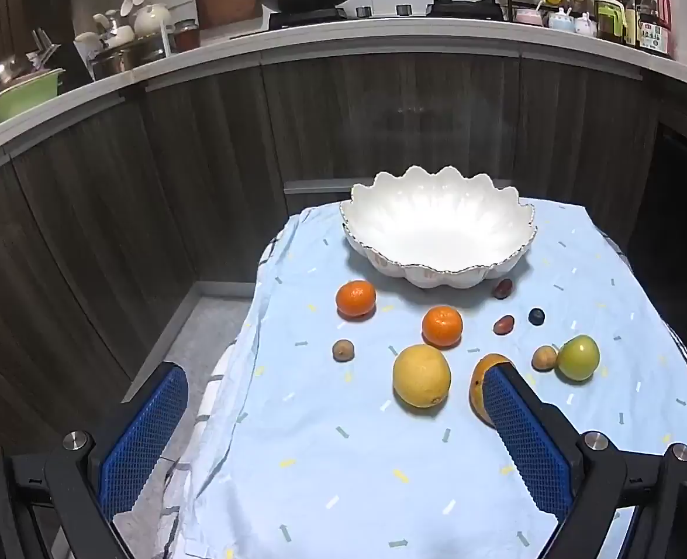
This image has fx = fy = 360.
> Tell me if the yellow lemon @ column 420, row 376 is beyond 20 cm from the camera. (Y/N)
Y
> Tell me if the light blue cloth @ column 368, row 480 is beyond 40 cm from the camera. (Y/N)
N
> Tell me if the floor @ column 187, row 333 is beyond 200 cm from the camera. (Y/N)
N
> Tell me if the white scalloped bowl @ column 435, row 228 is beyond 100 cm from the camera. (Y/N)
N
> Tell me if the curved white counter @ column 339, row 35 is beyond 100 cm from the camera. (Y/N)
N
> Tell me if the green apple @ column 578, row 357 is beyond 60 cm from the camera. (Y/N)
N
> Can you tell how far the spot at pixel column 382, row 342 is from the camera (cm)? Answer in a sentence.
That's 39.8 cm.
> farther from camera: the dark blue berry @ column 535, row 316 or the spot at pixel column 183, row 175? Answer in a sentence.
That's the spot at pixel column 183, row 175.
